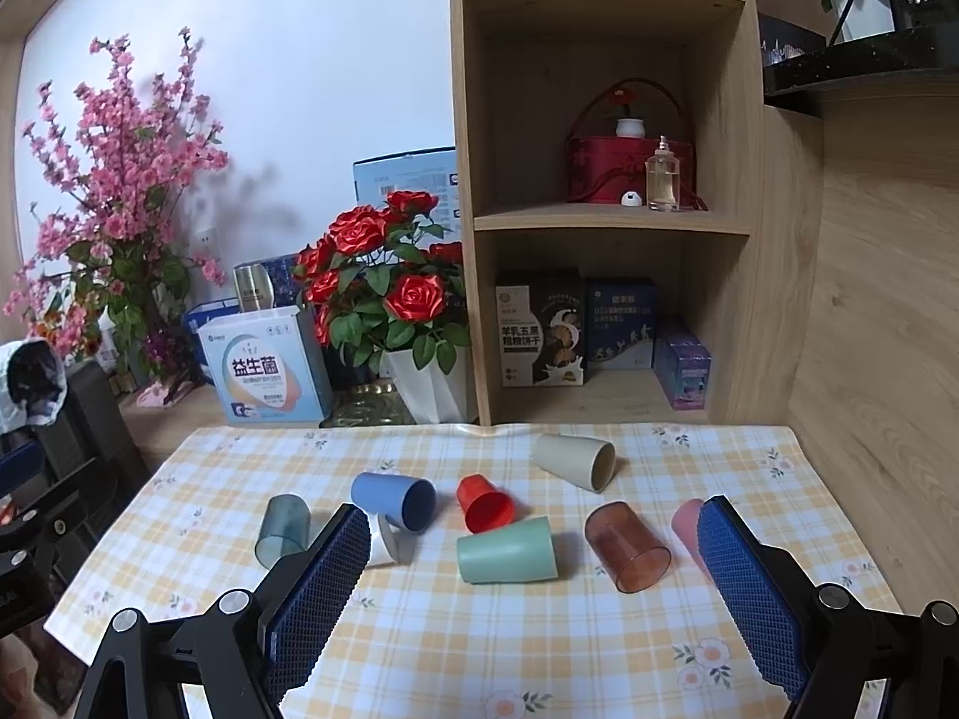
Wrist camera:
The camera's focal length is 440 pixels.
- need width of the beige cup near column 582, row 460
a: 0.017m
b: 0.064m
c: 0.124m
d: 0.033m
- b: 0.064m
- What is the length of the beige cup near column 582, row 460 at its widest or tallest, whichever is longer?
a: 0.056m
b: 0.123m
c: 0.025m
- b: 0.123m
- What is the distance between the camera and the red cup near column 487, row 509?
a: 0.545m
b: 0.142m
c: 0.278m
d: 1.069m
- a: 0.545m
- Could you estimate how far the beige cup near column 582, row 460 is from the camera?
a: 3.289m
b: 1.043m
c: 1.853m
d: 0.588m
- d: 0.588m
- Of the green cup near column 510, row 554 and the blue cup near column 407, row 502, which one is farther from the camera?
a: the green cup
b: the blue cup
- b: the blue cup
